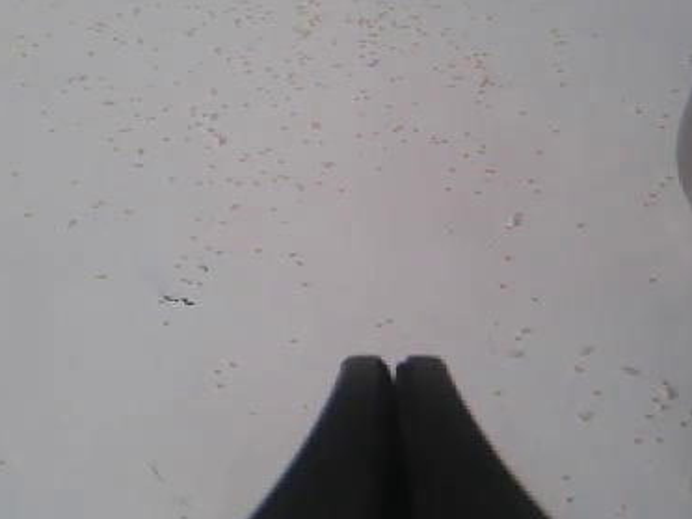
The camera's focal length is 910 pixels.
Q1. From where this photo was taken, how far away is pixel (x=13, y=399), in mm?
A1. About 370 millimeters.

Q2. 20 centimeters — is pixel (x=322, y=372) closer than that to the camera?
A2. No.

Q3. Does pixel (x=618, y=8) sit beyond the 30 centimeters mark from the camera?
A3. Yes.

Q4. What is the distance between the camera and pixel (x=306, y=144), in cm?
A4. About 40.5 centimeters.

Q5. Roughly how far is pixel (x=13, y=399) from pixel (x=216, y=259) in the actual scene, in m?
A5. About 0.094 meters.

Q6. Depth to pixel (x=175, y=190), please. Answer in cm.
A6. About 40.5 centimeters.

